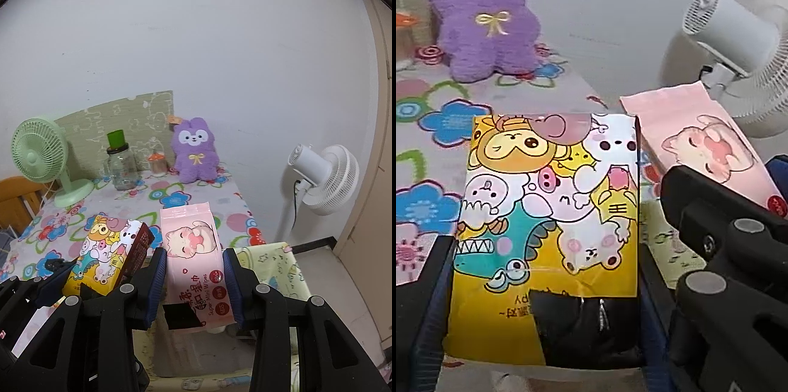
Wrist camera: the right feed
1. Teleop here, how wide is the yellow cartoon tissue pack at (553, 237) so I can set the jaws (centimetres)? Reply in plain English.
From the image, the width of the yellow cartoon tissue pack at (553, 237) is estimated at 4.4 cm.
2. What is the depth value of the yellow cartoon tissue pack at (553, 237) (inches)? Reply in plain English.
The distance between the lens and the yellow cartoon tissue pack at (553, 237) is 4.1 in.
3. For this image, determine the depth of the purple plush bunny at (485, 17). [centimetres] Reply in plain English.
Seen from the camera, the purple plush bunny at (485, 17) lies at a depth of 53.5 cm.
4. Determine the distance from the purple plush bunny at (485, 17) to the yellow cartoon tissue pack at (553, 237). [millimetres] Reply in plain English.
The direct distance between the purple plush bunny at (485, 17) and the yellow cartoon tissue pack at (553, 237) works out to 471 mm.
